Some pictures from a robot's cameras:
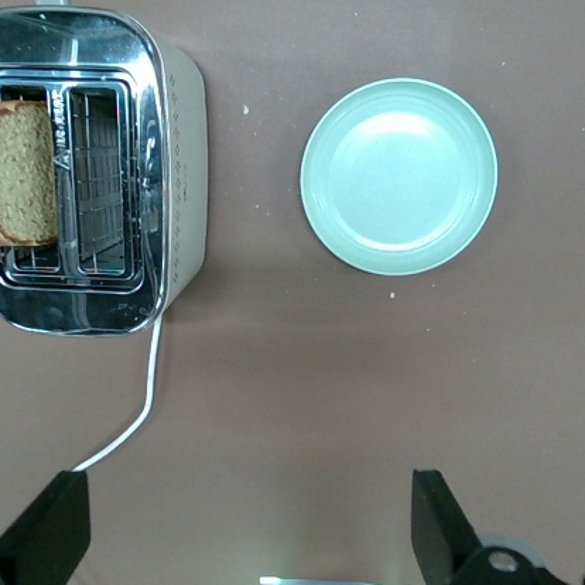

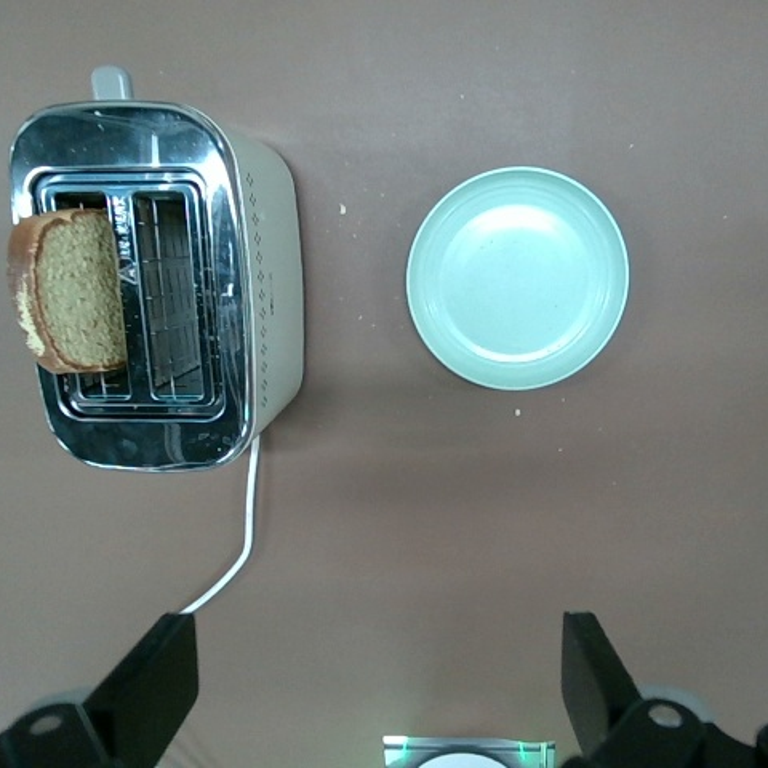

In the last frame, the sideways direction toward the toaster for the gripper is left.
